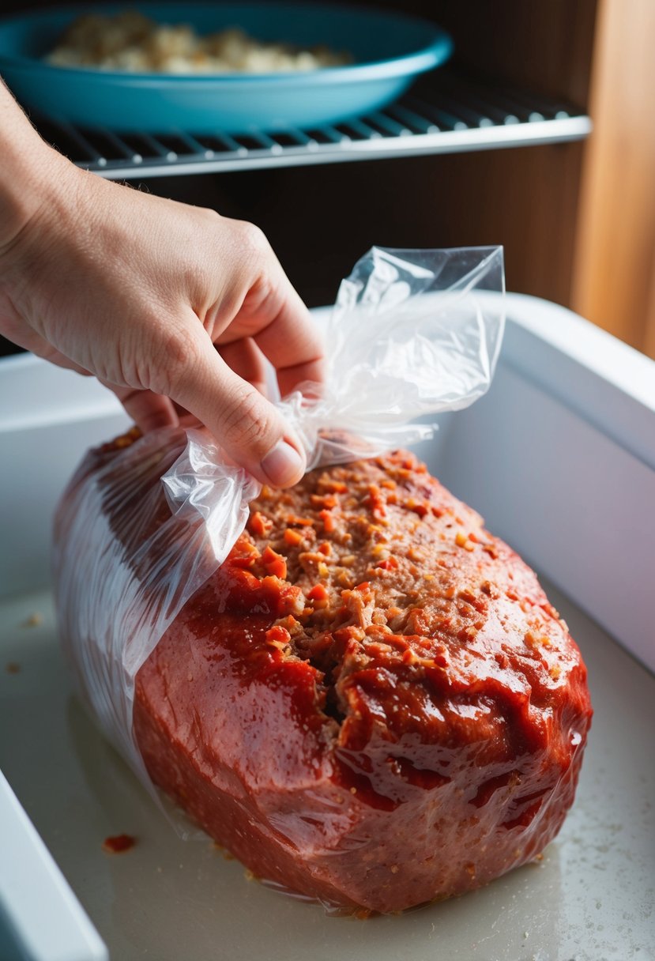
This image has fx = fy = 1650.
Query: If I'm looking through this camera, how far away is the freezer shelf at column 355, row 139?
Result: It's roughly 131.5 centimeters from the lens.
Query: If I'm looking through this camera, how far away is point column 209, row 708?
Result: It's roughly 88.1 centimeters from the lens.
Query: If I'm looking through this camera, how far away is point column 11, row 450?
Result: It's roughly 111.9 centimeters from the lens.
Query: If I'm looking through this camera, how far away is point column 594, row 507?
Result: It's roughly 111.0 centimeters from the lens.
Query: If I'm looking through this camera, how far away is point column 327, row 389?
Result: It's roughly 103.3 centimeters from the lens.
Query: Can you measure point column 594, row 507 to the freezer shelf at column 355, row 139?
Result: It comes to 38.8 centimeters.
